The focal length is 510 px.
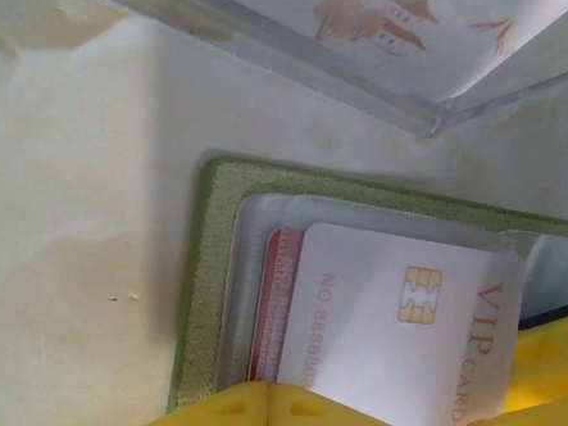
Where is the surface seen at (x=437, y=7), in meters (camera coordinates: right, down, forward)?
(0.025, -0.034, 0.084)

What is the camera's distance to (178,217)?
87 millimetres

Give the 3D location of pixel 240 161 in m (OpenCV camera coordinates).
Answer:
(-0.008, -0.009, 0.092)

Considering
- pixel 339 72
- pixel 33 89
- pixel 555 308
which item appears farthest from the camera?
pixel 555 308

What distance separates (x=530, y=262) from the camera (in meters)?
0.141

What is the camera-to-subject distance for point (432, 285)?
0.335ft

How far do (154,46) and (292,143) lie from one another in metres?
0.031

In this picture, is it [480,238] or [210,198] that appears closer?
[210,198]

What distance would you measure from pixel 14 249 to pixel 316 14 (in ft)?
0.196

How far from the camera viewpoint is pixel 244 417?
7.5 cm

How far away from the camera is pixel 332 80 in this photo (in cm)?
9.9

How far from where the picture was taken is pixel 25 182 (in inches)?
2.87

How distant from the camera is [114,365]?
3.33 inches

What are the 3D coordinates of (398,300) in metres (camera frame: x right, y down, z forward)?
(0.022, 0.017, 0.099)

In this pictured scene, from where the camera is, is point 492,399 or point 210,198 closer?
point 210,198

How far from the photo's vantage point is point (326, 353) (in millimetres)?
94

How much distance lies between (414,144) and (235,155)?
0.046 metres

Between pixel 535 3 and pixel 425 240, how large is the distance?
45mm

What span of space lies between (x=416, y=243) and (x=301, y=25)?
4.6 centimetres

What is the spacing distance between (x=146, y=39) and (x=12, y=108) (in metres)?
0.023

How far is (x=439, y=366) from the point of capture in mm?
105

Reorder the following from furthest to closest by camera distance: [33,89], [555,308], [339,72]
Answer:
[555,308], [339,72], [33,89]

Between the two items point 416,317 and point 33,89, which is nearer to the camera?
point 33,89
